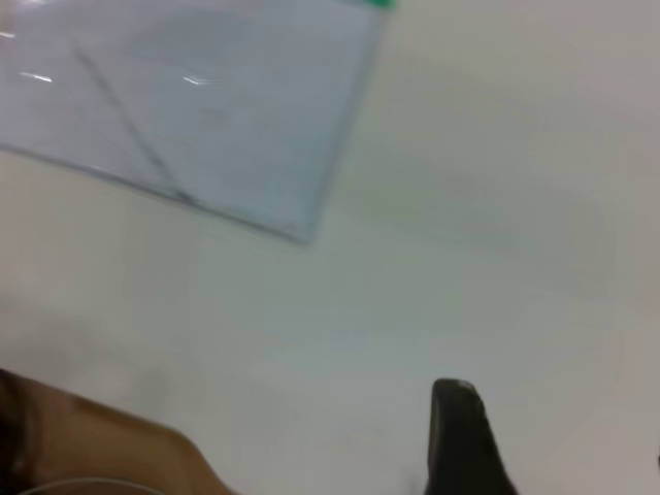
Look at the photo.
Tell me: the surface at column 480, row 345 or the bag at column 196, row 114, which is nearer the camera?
the surface at column 480, row 345
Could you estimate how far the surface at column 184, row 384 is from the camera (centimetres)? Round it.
approx. 45 cm
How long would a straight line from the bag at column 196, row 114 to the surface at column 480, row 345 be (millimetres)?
approx. 286 mm
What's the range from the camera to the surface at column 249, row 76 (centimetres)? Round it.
approx. 52 cm
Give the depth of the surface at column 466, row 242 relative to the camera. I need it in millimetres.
approx. 464 mm
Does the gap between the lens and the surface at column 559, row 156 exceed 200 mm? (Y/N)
Y
